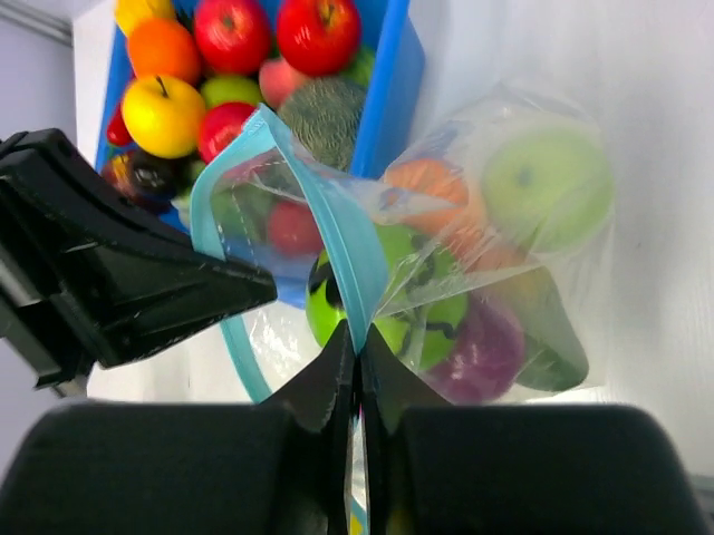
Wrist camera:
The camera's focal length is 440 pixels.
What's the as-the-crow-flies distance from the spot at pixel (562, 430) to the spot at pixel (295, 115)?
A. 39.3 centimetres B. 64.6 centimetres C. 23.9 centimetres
A.
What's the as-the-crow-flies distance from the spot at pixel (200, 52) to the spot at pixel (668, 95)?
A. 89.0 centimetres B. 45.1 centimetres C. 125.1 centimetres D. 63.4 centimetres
B.
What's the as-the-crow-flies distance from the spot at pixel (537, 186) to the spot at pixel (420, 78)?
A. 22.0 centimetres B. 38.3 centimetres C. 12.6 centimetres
A.
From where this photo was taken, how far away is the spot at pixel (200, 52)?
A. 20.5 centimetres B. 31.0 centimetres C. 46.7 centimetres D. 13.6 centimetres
C.
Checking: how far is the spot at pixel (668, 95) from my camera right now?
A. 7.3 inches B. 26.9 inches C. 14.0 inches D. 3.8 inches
C.
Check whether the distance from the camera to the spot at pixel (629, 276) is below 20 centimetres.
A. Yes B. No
B.
